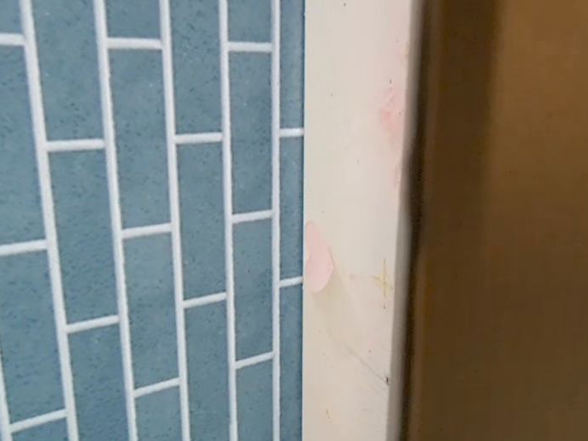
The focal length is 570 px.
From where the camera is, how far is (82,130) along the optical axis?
0.41 m

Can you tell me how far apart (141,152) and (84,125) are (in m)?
0.04

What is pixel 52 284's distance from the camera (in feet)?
1.39

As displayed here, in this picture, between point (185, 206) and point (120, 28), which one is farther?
point (185, 206)

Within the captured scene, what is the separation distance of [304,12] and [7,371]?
0.31m

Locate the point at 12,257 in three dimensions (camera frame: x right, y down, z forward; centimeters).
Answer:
(-17.6, 2.1, 40.8)

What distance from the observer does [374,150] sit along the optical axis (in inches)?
14.32

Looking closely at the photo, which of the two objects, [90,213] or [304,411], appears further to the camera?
[304,411]

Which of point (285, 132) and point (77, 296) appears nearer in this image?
point (77, 296)

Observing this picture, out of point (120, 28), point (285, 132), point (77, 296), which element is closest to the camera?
point (120, 28)

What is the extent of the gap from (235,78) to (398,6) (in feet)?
0.51

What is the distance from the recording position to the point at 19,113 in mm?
390

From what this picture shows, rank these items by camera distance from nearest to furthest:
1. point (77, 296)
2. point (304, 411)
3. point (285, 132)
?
point (77, 296) → point (285, 132) → point (304, 411)

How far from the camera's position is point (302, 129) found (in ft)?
1.53

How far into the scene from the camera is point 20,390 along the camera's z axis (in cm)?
43.1

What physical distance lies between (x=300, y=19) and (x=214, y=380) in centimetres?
27.7

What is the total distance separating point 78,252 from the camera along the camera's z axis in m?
0.42

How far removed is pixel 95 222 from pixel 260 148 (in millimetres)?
124

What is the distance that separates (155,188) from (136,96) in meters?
0.06

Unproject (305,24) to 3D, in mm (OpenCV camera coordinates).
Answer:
(11, -144, 450)

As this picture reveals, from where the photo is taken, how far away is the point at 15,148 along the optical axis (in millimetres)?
394

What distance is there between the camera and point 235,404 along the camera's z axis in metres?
0.50

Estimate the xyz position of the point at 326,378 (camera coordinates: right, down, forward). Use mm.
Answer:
(29, 119, 472)
